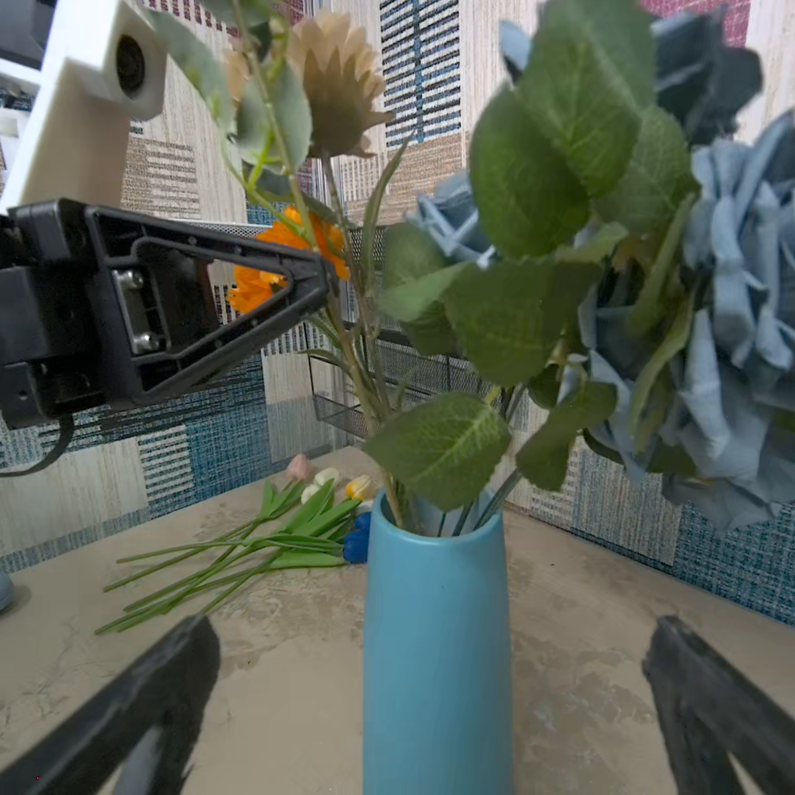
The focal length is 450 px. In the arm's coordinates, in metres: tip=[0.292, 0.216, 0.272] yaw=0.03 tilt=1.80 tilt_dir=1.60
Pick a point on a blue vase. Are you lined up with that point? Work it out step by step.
Blue vase: at (436, 611)
Going straight down, the gripper lands: below the image
Error right in the image ≈ 0.004 m
Error up in the image ≈ 0.106 m
Image right, in the arm's axes = (cos(yaw), sin(yaw)) = (cos(0.03), sin(0.03)) = (1.000, 0.030)
Image up, in the arm's axes = (-sin(yaw), cos(yaw)) = (-0.030, 1.000)
Move = error right × image right + error up × image up = 0.004 × (1.000, 0.030) + 0.106 × (-0.030, 1.000) = (0.001, 0.106) m
New position = tip + move = (0.292, 0.216) + (0.001, 0.106) = (0.293, 0.322) m
Length of the move = √(0.001² + 0.106²) = 0.106 m
Lined up (within 0.02 m)? 0.106 ≥ 0.02, so no
